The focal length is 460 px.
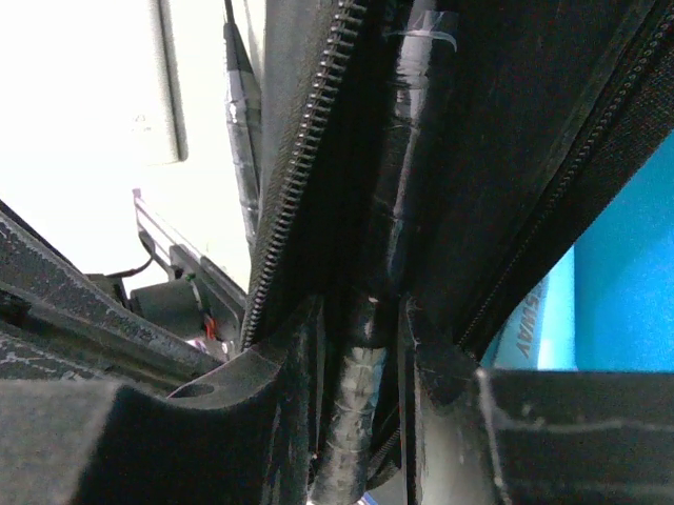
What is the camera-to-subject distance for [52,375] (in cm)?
10.3

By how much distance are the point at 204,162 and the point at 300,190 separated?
339mm

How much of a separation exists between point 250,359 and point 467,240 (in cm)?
6.2

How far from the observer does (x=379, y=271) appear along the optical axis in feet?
0.384

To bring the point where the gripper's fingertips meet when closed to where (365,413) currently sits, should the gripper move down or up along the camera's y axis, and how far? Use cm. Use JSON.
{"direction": "down", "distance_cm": 2.8}

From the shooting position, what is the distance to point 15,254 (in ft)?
0.353

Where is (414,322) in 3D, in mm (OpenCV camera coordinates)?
(19, 17, 112)

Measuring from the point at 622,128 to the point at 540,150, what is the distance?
0.018 meters

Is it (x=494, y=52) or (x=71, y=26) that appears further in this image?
(x=71, y=26)

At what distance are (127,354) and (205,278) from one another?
361 millimetres

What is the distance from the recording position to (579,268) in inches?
4.78

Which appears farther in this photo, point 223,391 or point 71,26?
point 71,26

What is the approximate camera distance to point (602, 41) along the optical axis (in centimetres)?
8.7

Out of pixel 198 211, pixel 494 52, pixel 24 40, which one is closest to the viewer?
pixel 494 52

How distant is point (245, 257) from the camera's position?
1.250ft

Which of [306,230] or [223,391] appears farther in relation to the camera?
[306,230]

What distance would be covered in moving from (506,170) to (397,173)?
0.089ft

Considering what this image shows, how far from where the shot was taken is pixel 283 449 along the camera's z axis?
0.077 m

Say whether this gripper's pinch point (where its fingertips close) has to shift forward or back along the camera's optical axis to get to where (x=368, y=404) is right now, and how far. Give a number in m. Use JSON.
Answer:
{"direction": "back", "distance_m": 0.019}

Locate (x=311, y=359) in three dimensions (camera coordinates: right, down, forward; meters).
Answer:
(-0.006, 0.024, 0.106)

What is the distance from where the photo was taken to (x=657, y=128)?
3.50 inches

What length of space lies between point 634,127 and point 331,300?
3.34 inches

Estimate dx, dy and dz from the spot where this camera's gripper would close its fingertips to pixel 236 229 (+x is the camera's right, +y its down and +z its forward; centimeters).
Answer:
(-9.1, -3.6, 23.4)

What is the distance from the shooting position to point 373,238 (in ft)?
0.374

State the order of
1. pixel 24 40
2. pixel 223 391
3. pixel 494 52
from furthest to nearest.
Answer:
1. pixel 24 40
2. pixel 494 52
3. pixel 223 391

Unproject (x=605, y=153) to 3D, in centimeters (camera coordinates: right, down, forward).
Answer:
(6.0, -2.2, 9.6)

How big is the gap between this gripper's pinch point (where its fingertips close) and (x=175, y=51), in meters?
0.375
